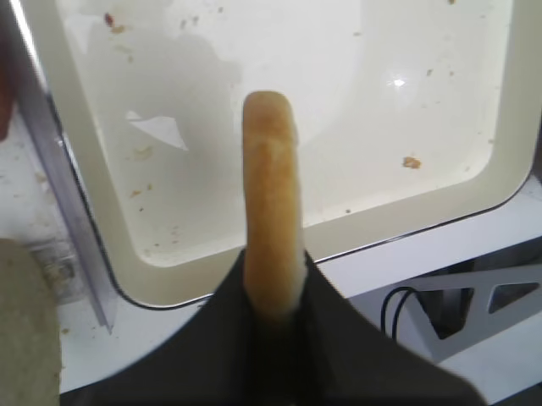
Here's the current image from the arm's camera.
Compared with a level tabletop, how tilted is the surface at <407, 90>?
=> Roughly 0 degrees.
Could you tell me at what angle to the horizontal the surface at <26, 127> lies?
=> Roughly 0 degrees.
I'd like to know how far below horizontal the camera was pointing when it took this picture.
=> Roughly 58 degrees.
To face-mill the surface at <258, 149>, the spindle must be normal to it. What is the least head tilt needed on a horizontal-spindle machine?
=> Roughly 32 degrees.
